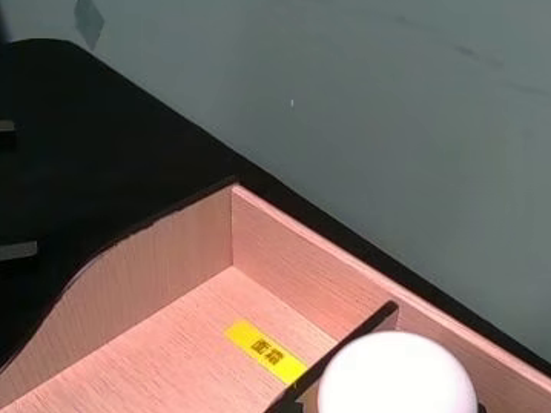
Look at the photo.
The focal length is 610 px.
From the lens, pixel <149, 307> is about 31.1 centimetres away.
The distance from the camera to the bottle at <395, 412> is 11.9 centimetres.
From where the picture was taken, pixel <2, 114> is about 64.0 centimetres away.
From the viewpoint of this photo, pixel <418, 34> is 39.1 centimetres away.
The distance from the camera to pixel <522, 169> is 36.9 centimetres.
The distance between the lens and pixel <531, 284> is 39.6 centimetres.
